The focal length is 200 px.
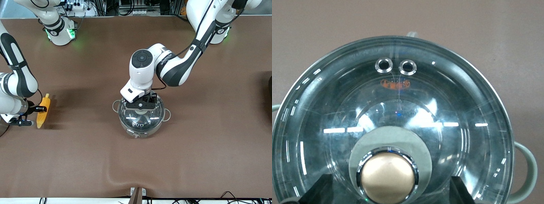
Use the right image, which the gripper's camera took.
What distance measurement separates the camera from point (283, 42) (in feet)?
1.069

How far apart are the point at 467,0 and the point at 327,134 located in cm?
30.4

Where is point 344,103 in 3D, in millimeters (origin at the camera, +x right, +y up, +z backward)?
(-66, -1, -204)

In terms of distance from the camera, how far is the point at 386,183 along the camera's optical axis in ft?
0.436

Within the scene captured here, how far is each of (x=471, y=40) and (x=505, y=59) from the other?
0.065 metres

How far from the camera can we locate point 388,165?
0.439 feet

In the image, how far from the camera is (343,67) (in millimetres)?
194

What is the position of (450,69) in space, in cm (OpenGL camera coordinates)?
(4.0, 3.1, -18.9)

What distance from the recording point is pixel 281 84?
1.061ft

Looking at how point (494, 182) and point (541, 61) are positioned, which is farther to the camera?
point (541, 61)

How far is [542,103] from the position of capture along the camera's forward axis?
334 mm

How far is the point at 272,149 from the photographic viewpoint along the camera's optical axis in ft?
0.613

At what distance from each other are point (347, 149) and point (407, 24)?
0.231 m

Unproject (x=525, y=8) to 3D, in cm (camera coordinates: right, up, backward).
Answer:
(19.6, 15.5, -33.9)

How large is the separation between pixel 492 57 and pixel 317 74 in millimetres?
274

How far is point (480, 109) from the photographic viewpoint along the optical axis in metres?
0.193

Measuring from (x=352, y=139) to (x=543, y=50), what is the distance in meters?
0.339

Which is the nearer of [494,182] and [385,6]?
[494,182]

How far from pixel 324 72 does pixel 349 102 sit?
0.121ft

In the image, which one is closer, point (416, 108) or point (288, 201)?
point (288, 201)

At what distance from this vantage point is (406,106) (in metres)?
0.196

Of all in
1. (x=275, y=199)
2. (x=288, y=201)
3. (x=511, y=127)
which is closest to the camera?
(x=288, y=201)

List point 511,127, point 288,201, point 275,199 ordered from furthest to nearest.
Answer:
point 275,199
point 511,127
point 288,201
